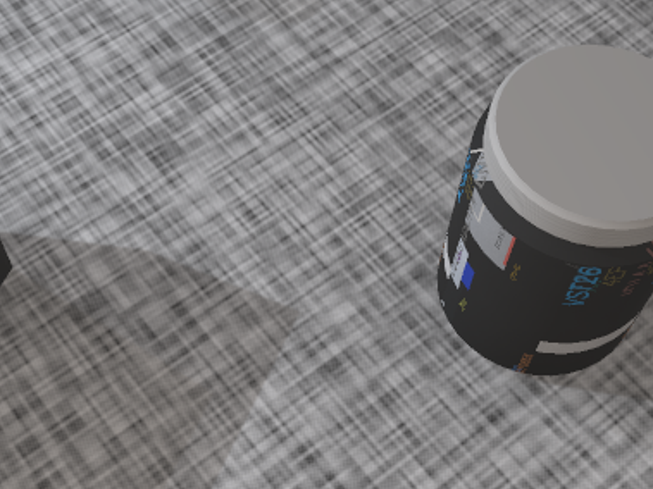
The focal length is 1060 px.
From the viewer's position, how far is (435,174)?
494 millimetres

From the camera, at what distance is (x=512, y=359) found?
42.9 centimetres

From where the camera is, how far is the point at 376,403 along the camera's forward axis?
434 millimetres

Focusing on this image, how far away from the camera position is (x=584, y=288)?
0.374m

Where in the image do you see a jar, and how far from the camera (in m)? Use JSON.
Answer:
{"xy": [572, 205], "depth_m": 0.349}
